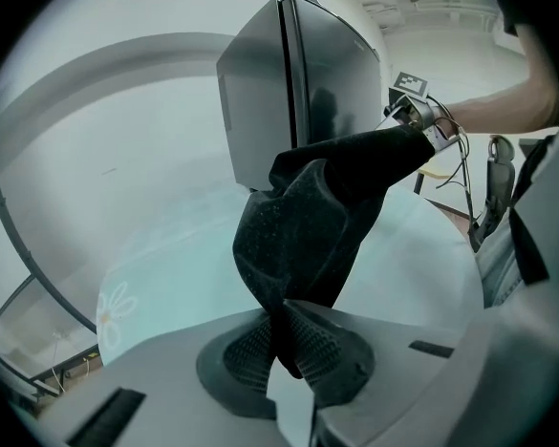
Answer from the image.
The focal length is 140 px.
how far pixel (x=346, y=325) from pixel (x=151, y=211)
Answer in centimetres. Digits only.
84.3
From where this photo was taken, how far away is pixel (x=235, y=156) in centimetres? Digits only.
48.4
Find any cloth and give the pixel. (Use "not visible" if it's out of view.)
(x=311, y=217)
